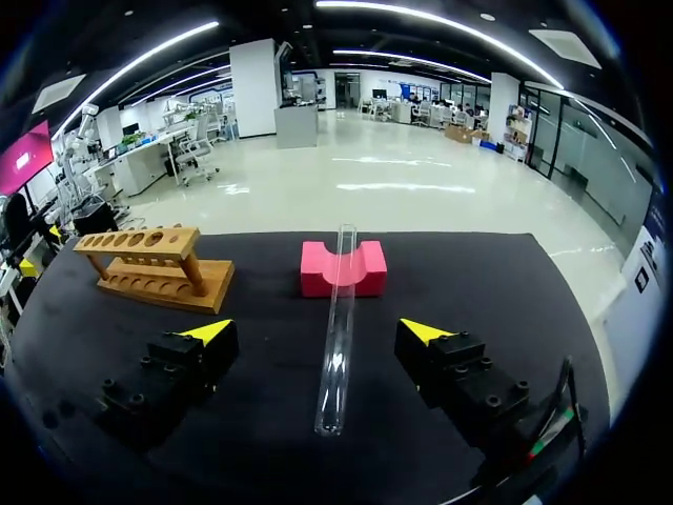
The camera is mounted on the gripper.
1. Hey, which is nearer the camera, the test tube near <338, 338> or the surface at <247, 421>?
Pretty sure it's the surface at <247, 421>.
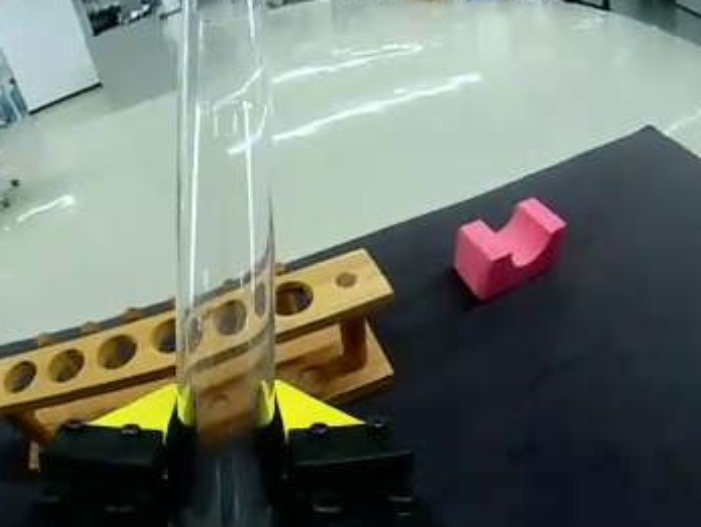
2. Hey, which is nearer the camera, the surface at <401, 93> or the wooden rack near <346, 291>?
Pretty sure it's the wooden rack near <346, 291>.
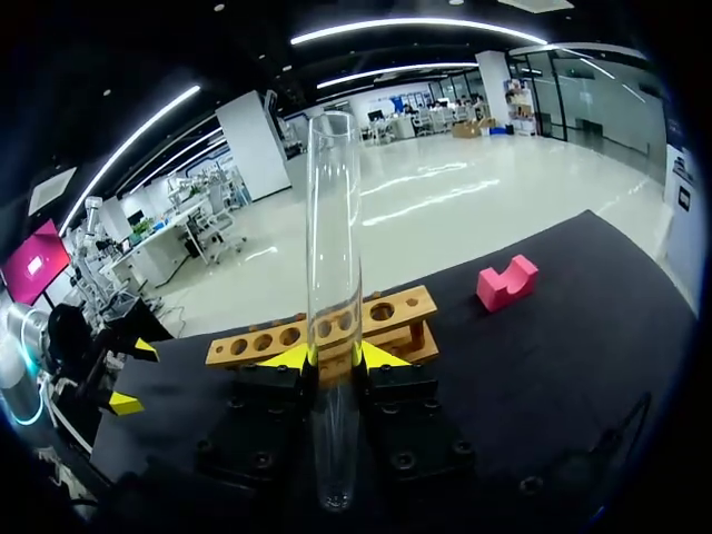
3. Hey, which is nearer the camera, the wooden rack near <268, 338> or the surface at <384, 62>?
Pretty sure it's the wooden rack near <268, 338>.
